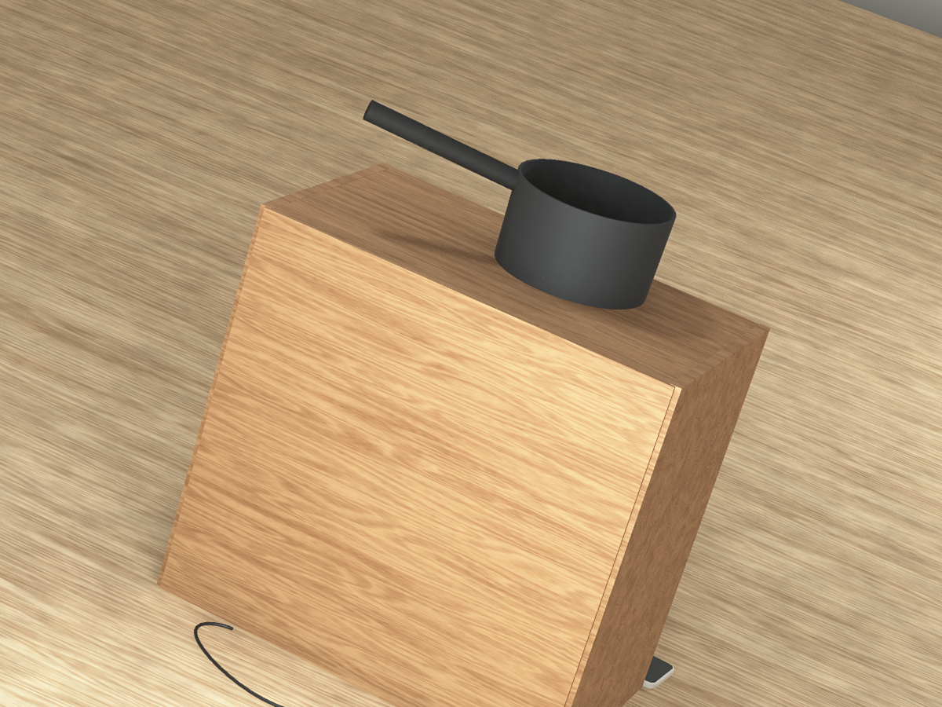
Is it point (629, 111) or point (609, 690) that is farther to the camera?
point (629, 111)

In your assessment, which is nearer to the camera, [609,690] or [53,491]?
[609,690]

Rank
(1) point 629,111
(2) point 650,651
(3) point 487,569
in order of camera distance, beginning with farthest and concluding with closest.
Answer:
(1) point 629,111 → (2) point 650,651 → (3) point 487,569

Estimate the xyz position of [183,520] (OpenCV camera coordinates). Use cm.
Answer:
(-30.4, 17.6, 265.6)

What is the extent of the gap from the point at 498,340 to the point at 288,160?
70.59 inches

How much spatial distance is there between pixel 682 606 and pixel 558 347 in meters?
0.688

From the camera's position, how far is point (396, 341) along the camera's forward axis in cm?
250.6

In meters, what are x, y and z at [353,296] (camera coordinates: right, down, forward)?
(-0.117, -0.057, 2.515)

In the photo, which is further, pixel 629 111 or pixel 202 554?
pixel 629 111

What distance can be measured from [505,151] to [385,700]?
2.158m

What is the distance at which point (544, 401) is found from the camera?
245.4cm

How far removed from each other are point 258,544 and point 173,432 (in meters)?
0.472

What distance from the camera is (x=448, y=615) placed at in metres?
2.549

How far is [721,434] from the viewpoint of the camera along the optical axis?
103.93 inches

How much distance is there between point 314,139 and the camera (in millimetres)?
4348

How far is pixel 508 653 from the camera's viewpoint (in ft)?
8.303

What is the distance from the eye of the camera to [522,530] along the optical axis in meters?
2.494

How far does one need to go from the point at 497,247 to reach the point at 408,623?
1.298ft

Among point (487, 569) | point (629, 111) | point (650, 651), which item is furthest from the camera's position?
point (629, 111)

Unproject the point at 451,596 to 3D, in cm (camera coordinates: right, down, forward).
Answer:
(-1.9, 24.5, 254.3)

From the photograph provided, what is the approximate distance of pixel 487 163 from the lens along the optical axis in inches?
100.71

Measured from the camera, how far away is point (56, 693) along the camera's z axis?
7.969 feet

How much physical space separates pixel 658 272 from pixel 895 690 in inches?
53.64
